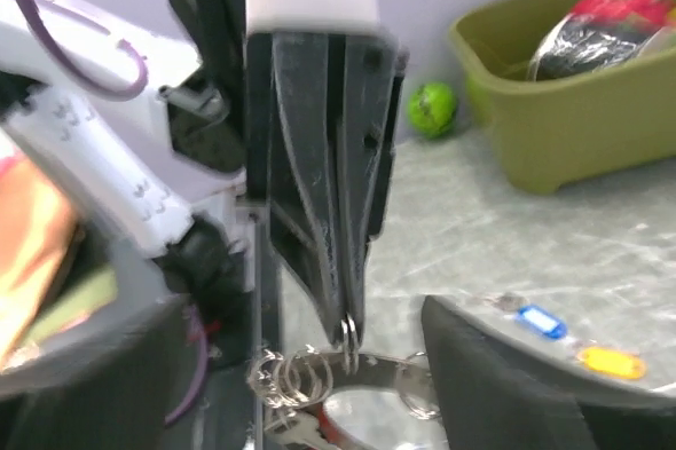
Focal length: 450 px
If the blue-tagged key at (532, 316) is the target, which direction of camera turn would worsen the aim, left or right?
Left.

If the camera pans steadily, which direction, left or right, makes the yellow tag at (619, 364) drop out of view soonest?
Left.

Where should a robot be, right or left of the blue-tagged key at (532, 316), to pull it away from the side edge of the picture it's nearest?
Left.

